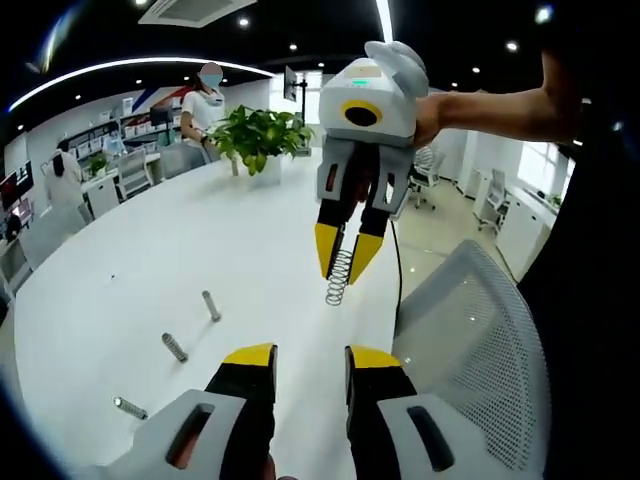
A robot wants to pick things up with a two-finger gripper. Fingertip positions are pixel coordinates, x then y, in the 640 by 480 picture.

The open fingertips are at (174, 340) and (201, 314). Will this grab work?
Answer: No

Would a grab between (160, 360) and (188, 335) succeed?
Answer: Yes

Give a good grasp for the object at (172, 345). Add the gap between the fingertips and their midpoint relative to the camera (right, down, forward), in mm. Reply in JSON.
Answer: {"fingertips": [[165, 353], [185, 345]], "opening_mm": 33, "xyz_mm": [-180, 129, 206]}

